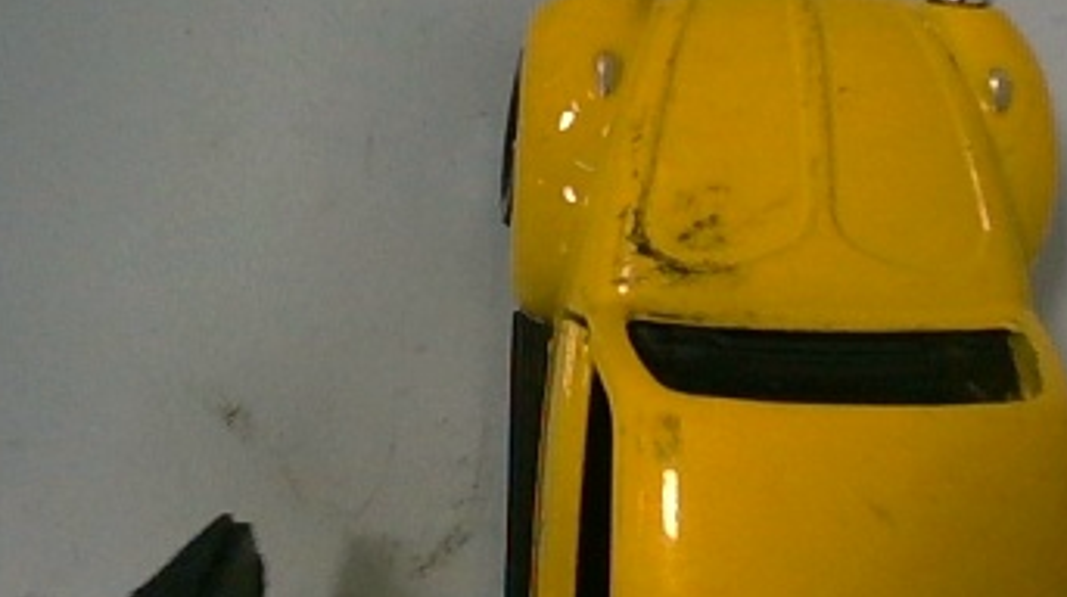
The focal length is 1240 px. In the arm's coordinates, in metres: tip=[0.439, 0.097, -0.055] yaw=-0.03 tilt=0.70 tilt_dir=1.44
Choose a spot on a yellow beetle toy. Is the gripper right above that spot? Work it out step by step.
Yellow beetle toy: at (804, 520)
Going straight down, the gripper lands at: (636, 528)
Gap right in the image ≈ 0.009 m
Gap up in the image ≈ 0.001 m
Image right, in the arm's axes = (cos(yaw), sin(yaw)) = (cos(-0.03), sin(-0.03)) = (1.000, -0.030)
Image up, in the arm's axes = (-sin(yaw), cos(yaw)) = (0.030, 1.000)
Move = gap right × image right + gap up × image up = 0.009 × (1.000, -0.030) + 0.001 × (0.030, 1.000) = (0.009, 0.001) m
New position = tip + move = (0.439, 0.097) + (0.009, 0.001) = (0.448, 0.098) m
Length of the move = √(0.009² + 0.001²) = 0.009 m
Lined up (within 0.02 m)? 0.009 < 0.02, so yes
